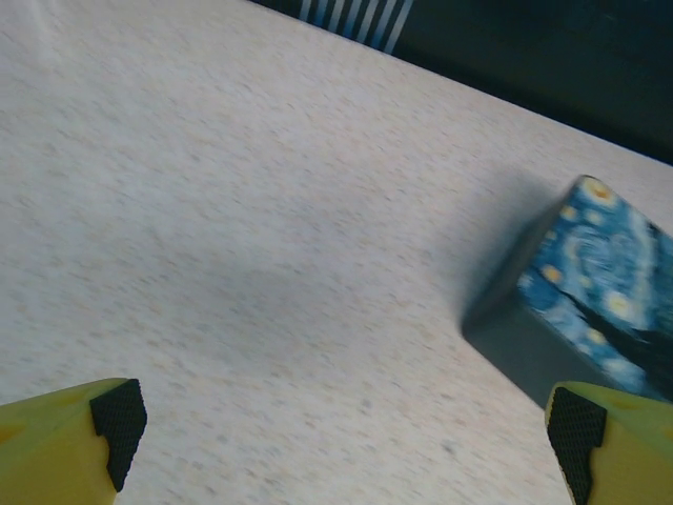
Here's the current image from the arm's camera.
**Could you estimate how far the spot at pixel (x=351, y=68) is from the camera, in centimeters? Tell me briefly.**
45.8 centimeters or so.

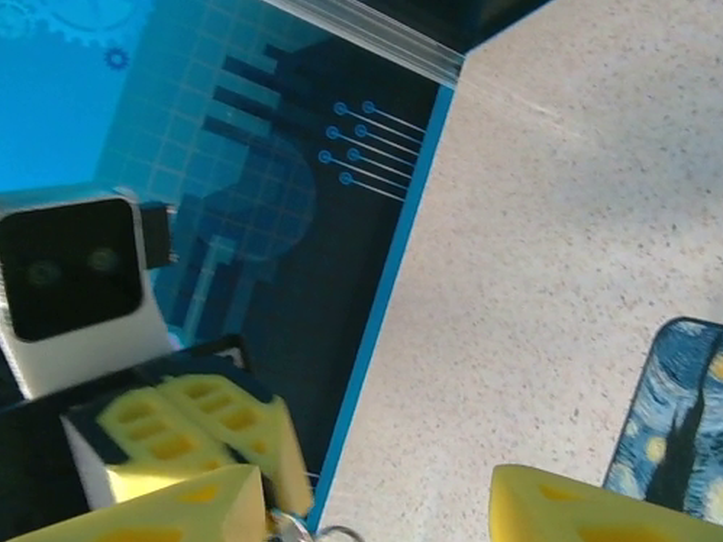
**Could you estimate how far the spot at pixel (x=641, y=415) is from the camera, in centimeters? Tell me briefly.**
25.7 centimeters or so.

